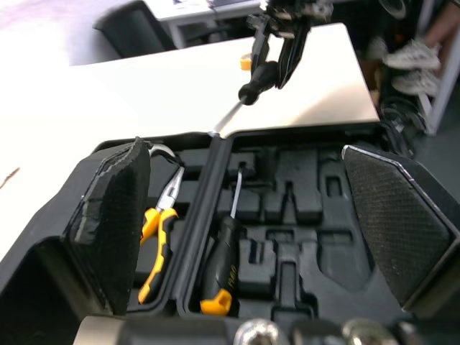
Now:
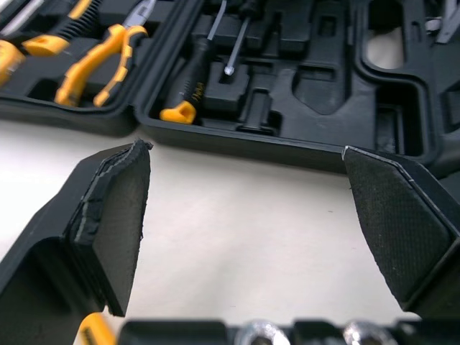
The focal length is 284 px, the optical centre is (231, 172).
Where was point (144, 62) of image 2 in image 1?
[180, 246]
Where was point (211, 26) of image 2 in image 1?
[232, 200]
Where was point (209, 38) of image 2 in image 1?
[233, 215]
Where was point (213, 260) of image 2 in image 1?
out of view
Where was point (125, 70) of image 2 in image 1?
[162, 258]
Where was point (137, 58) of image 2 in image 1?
[172, 243]
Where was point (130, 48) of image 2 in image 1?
[164, 233]
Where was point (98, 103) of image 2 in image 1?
[141, 299]
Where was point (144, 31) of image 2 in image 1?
[175, 213]
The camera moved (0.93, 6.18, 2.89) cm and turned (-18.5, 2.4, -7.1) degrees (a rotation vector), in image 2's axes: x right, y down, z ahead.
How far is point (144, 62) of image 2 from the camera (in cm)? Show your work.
In image 1: (180, 246)
Lens distortion: small
Corrected for the turn = (180, 246) rotated by (18.5, -2.4, 7.1) degrees = (166, 146)
Shift in y = 146 - 62 = 84 px
Pixels from centre = 146 - 172 = -26 px
Depth = (focal length * move down - pixels from centre * move ahead) / shift = (284 * 6.18 - (-26) * 2.89) / 84 = (1755.12 - (-75.14)) / 84 = 1830.26 / 84 = 21.8 cm
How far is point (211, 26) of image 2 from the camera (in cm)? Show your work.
In image 1: (232, 200)
Lens distortion: small
Corrected for the turn = (232, 200) rotated by (18.5, -2.4, 7.1) degrees = (222, 106)
Shift in y = 106 - 26 = 80 px
Pixels from centre = 106 - 172 = -66 px
Depth = (focal length * move down - pixels from centre * move ahead) / shift = (284 * 6.18 - (-66) * 2.89) / 80 = (1755.12 - (-190.74)) / 80 = 1945.86 / 80 = 24.3 cm
